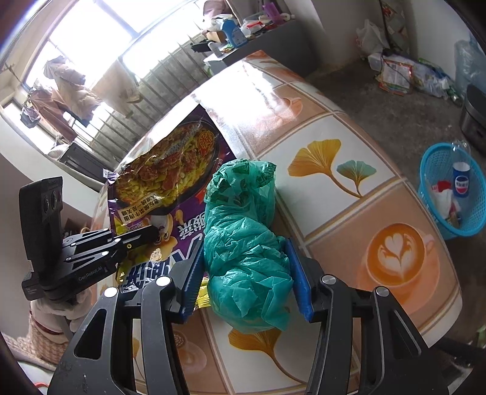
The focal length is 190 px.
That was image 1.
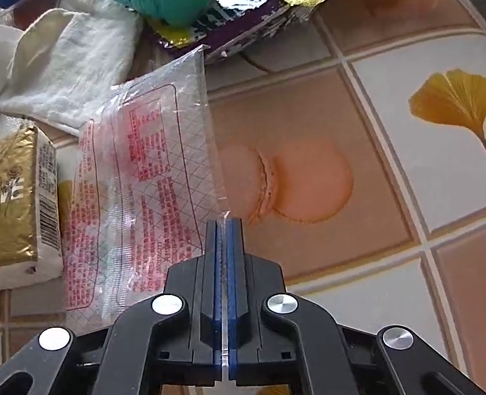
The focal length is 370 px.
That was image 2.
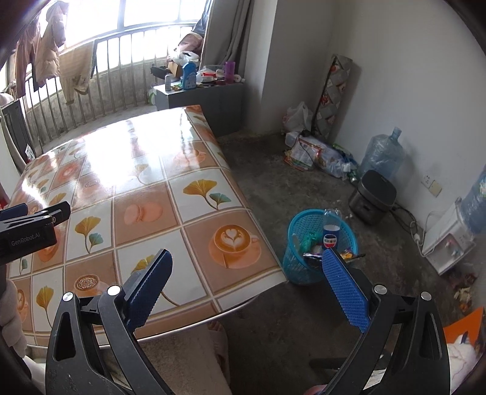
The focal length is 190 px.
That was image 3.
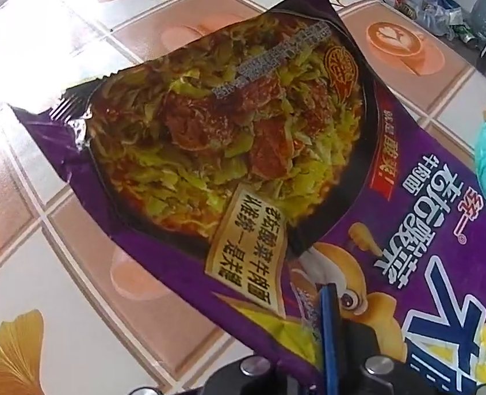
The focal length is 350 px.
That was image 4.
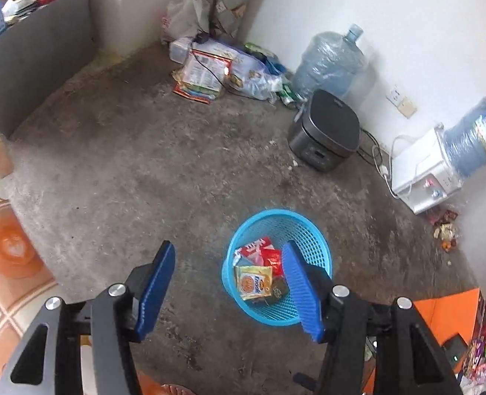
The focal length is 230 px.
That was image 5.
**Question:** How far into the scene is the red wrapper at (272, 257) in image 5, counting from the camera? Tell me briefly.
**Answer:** 59.3 cm or so.

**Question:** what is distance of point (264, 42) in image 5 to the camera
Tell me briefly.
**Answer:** That's 102.7 cm.

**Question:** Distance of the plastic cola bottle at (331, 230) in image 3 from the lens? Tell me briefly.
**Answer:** It's roughly 57.2 cm from the lens.

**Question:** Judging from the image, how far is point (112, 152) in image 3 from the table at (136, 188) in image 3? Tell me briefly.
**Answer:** Just about 16.8 cm.

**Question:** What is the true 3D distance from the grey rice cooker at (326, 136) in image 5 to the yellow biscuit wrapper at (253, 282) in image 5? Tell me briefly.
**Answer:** 49.4 cm

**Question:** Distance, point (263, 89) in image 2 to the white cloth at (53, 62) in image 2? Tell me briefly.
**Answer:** My estimate is 14.4 cm.

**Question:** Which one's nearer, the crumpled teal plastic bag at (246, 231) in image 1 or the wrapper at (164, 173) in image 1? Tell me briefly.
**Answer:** The crumpled teal plastic bag is nearer the lens.

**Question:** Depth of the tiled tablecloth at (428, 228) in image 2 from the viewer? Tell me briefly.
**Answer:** It's roughly 11.9 cm from the lens.

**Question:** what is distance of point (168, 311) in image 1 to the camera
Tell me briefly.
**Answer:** Estimated at 6.0 cm.

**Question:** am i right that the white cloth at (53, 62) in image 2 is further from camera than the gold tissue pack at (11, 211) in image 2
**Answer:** yes

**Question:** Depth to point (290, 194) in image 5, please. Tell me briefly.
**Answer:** About 77.9 cm from the camera.

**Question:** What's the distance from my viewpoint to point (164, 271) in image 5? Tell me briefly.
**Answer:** About 9.5 cm.

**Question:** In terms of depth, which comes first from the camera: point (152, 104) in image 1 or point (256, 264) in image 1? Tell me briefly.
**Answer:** Looks like point (256, 264) in image 1.

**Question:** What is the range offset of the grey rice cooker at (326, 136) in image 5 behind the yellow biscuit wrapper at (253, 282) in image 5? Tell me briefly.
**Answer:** Depth difference is 14.1 cm.

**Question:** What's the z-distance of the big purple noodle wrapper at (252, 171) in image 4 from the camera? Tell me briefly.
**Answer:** It's roughly 12.7 cm from the lens.

